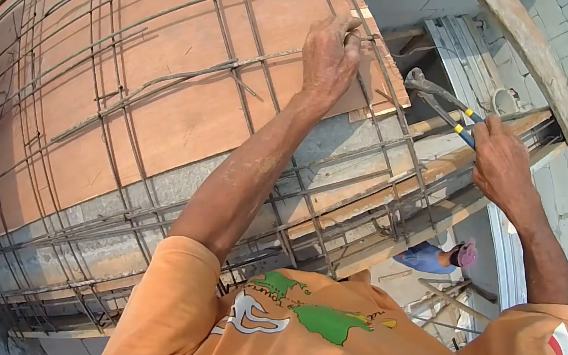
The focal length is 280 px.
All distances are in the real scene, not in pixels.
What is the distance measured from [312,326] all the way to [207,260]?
0.400 ft

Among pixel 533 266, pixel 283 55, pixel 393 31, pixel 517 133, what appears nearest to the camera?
pixel 533 266

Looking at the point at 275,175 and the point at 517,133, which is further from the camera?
the point at 517,133

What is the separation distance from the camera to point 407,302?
3519 millimetres

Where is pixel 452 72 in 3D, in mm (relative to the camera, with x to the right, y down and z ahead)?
(1151, -712, 1561)

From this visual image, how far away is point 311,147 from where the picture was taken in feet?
1.379

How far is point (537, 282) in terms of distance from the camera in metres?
0.225

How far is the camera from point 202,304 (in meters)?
0.232

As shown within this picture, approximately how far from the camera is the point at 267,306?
0.962ft

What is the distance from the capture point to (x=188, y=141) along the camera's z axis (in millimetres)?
403

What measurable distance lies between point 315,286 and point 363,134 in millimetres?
245

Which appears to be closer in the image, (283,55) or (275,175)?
(275,175)

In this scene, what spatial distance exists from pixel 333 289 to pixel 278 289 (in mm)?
99

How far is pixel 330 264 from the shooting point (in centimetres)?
42.7

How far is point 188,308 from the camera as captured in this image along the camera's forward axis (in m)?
0.213

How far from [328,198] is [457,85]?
1.708 metres

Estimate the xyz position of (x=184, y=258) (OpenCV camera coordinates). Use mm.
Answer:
(-97, 78, 249)

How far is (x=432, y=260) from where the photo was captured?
1929mm

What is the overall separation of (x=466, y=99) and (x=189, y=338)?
2011mm

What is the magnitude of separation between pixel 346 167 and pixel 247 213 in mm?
183

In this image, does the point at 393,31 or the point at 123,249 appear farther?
the point at 393,31

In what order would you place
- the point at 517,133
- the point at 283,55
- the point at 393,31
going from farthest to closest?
1. the point at 393,31
2. the point at 517,133
3. the point at 283,55

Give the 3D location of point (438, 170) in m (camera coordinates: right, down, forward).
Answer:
(0.271, -0.008, 0.441)
